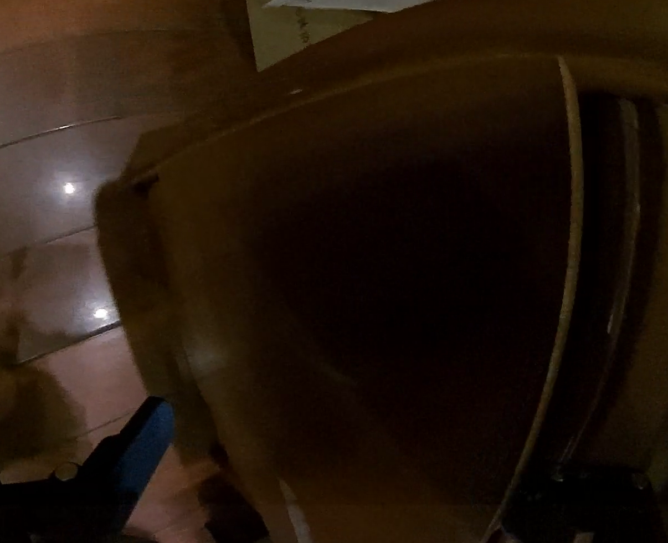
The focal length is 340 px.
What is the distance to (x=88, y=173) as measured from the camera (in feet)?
0.786

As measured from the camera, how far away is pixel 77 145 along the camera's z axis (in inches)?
8.97

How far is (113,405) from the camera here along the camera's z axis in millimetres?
278

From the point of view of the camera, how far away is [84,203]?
241 millimetres

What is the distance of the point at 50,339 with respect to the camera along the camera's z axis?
0.228 meters

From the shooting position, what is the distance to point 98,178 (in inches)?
9.73

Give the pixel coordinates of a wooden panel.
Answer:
[371, 248]

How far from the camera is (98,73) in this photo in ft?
0.747

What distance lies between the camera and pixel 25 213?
0.201 m
